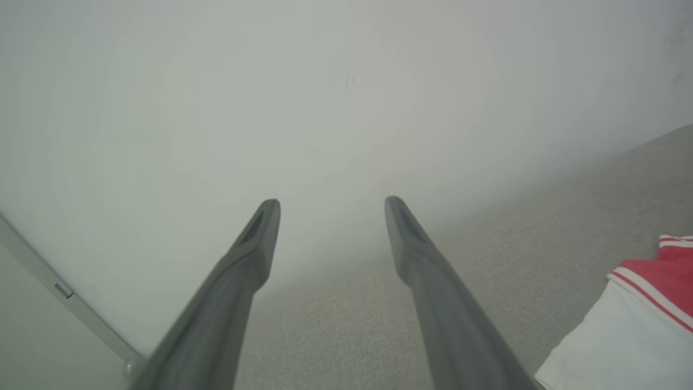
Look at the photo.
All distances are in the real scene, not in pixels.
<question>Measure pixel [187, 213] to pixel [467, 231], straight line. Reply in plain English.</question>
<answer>From pixel [187, 213] to pixel [467, 231] it is 19.5 inches.</answer>
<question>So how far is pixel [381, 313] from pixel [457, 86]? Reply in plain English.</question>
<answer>Pixel [381, 313] and pixel [457, 86] sit about 16.7 inches from each other.</answer>
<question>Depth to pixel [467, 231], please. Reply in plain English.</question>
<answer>The camera is separated from pixel [467, 231] by 15.9 inches.</answer>
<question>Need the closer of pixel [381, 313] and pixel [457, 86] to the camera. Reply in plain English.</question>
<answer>Between pixel [381, 313] and pixel [457, 86], the one more in the foreground is pixel [381, 313].</answer>
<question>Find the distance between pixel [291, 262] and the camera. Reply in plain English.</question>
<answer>From the lens, pixel [291, 262] is about 22.0 inches away.</answer>
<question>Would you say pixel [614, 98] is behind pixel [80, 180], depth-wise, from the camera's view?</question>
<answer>Yes</answer>
